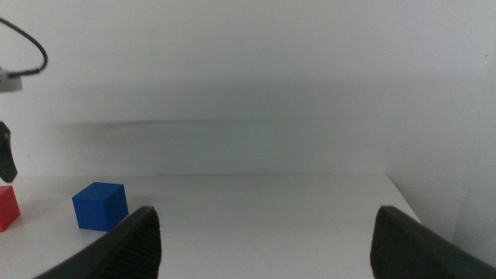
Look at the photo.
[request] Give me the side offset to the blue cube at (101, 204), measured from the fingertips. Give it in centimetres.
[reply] left by 20.7
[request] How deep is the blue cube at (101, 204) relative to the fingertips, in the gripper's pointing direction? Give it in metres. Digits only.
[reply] 0.318
